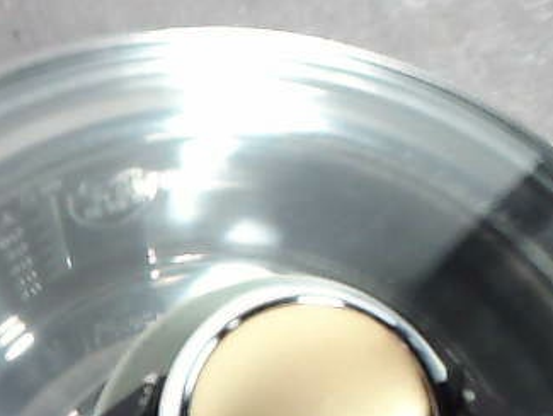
Looking at this photo, what's the depth of the spot at (334,166)? Give it in millimetres.
In this image, the depth of the spot at (334,166) is roughly 226 millimeters.
If you measured straight from the spot at (135,270) to the spot at (274,111) with a ruler, what would you get? Give it in millimetres.
distance from the spot at (135,270) to the spot at (274,111) is roughly 61 millimeters
From this vantage point, how far off is the spot at (135,270)? Give it in millimetres.
From the viewpoint of this photo, the spot at (135,270) is 223 millimeters away.
Quick one: depth of the spot at (102,217)? Give it in millimetres.
The spot at (102,217) is at a depth of 218 millimeters.
does the spot at (57,224) sit closer to the lens than the spot at (324,21) does
Reply YES or NO.
YES
From the spot at (334,166), how far is the spot at (324,21)? Give it in millimetres.
A string stretched from the spot at (334,166) to the spot at (324,21) would measure 214 millimeters.
Estimate the distance from the camera to the spot at (274,111). Give it in millimetres.
The z-distance from the camera to the spot at (274,111) is 223 millimeters.
What's the z-distance of the spot at (165,285) from the camera? Give it in millimetres.
The depth at the spot at (165,285) is 222 millimeters.
